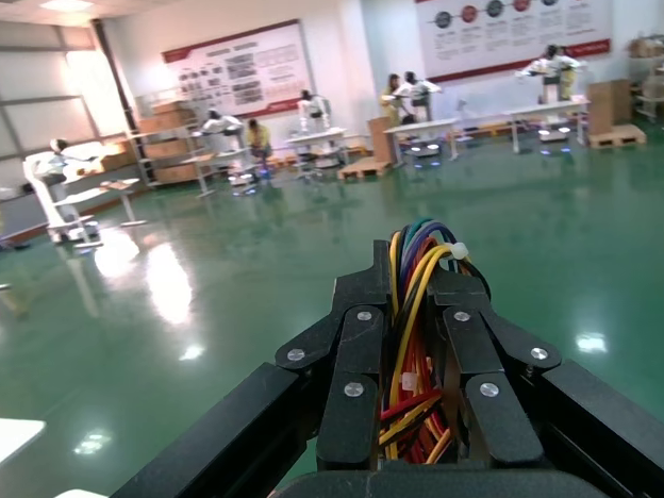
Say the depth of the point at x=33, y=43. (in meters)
Roughly 8.52 m from the viewpoint.
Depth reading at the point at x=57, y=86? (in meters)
8.81 m, roughly.
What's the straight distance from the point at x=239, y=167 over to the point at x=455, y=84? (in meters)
I get 4.44 m.
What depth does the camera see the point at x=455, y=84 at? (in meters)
Depth: 8.88 m.
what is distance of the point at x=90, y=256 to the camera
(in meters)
Estimated at 6.01 m.
